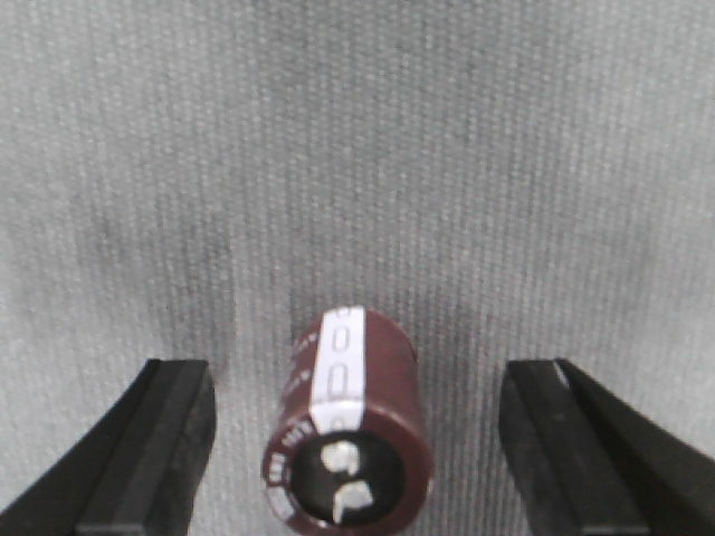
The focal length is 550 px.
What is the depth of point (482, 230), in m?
0.118
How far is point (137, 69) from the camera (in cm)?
11.0
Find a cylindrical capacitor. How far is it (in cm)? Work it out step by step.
Position in the image: (349, 455)
Edges: (278, 421), (422, 421)
Apparent size = 422 - 278 = 144 px
Real size ≈ 2.4 cm
Depth = focal length * real size / apparent size = 550 * 2.4 / 144 = 9.2 cm
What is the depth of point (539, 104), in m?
0.110
